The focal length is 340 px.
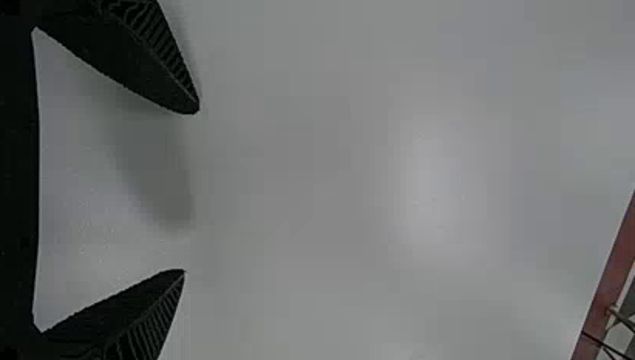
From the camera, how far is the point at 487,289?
0.343 metres

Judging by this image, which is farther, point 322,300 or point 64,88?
point 322,300

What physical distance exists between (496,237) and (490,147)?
0.099m

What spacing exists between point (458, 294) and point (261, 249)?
213mm

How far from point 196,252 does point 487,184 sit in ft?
0.766

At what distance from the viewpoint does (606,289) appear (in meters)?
2.479

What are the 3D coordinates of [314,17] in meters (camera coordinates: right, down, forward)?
(-0.002, -0.087, 0.178)

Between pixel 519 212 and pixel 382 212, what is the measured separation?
0.156m

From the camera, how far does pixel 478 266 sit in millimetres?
320

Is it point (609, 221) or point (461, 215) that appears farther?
point (609, 221)

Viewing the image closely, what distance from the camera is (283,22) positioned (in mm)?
173

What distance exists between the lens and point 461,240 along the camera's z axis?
295 mm

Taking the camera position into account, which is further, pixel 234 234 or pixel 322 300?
pixel 322 300

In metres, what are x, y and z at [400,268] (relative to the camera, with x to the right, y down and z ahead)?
(0.070, 0.074, 0.280)

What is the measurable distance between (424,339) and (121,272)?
0.927 ft

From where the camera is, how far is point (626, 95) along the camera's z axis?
11.87 inches

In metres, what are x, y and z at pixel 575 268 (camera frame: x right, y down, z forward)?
(0.308, 0.105, 0.392)

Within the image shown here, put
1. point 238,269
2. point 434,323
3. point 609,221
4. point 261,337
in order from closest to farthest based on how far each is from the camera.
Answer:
point 238,269 → point 261,337 → point 434,323 → point 609,221

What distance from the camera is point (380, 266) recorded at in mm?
270

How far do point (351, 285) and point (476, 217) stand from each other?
0.413 ft

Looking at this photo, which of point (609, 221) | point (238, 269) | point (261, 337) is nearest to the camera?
point (238, 269)

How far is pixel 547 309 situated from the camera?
0.407 metres

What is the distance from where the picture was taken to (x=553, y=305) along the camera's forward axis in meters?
0.408
